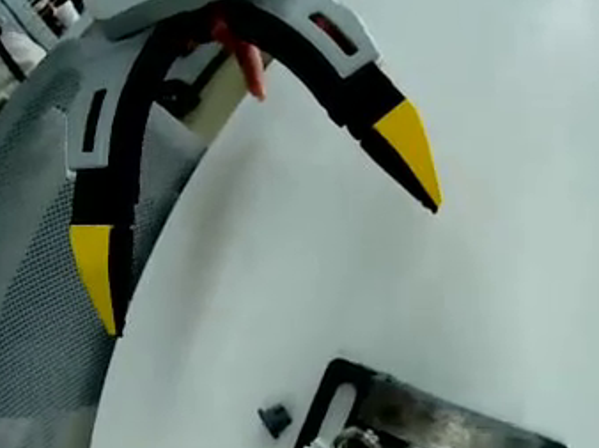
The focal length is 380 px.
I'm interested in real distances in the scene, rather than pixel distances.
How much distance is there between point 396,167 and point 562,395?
0.148 meters

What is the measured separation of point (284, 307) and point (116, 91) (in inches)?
5.94

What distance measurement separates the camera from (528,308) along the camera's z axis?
17.3 cm

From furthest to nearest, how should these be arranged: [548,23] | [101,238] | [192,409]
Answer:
[548,23], [192,409], [101,238]

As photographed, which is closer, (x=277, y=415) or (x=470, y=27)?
(x=277, y=415)

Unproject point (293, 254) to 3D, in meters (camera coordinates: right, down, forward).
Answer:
(-0.004, 0.018, 0.233)

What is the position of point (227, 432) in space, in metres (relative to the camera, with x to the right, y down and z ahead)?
(-0.049, 0.120, 0.198)

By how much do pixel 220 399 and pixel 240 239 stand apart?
0.102m

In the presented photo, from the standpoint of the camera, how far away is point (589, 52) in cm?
24.4

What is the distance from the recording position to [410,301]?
0.645 ft

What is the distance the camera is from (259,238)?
0.246 meters

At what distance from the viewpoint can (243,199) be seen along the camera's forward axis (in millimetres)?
265

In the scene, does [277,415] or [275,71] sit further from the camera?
[275,71]

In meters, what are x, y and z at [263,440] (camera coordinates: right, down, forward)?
(-0.026, 0.120, 0.189)

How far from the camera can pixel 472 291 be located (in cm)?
18.8

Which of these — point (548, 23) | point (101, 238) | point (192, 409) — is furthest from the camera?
point (548, 23)

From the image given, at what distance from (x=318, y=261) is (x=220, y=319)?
0.072 m

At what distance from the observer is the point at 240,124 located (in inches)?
11.87

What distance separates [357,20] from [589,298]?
19.1 centimetres

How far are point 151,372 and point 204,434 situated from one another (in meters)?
0.059

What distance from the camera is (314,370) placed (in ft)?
0.646

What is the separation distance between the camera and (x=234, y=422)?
199 millimetres

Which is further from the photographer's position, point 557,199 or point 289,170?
point 289,170
